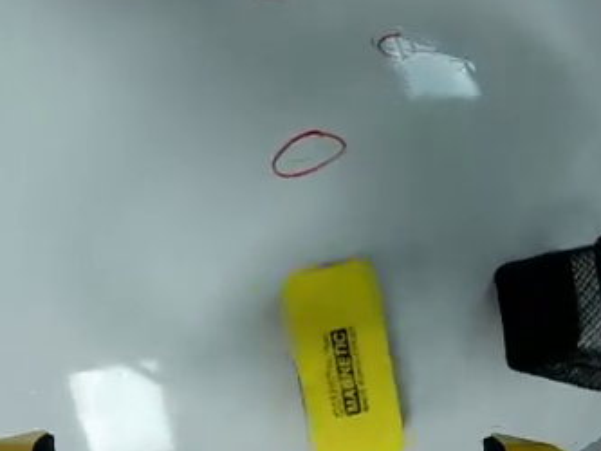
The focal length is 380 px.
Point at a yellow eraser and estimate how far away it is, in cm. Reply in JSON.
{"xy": [334, 312], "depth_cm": 19.2}
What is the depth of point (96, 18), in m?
0.237
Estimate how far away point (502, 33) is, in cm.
23.6
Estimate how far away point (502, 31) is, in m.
0.236
